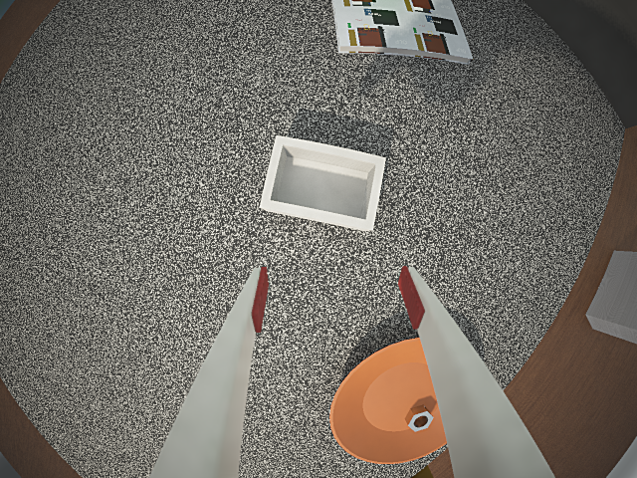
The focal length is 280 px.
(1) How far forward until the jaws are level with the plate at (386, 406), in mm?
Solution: 27 mm.
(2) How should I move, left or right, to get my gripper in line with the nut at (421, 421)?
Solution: Right, as far as I can tell.
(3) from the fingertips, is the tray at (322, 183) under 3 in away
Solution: Nope
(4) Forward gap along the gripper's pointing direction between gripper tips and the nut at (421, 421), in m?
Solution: Close to 0.009 m.
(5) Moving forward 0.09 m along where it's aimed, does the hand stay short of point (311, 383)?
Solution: Nope
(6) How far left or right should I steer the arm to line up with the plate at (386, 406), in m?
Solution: 0.066 m to the right, approximately.
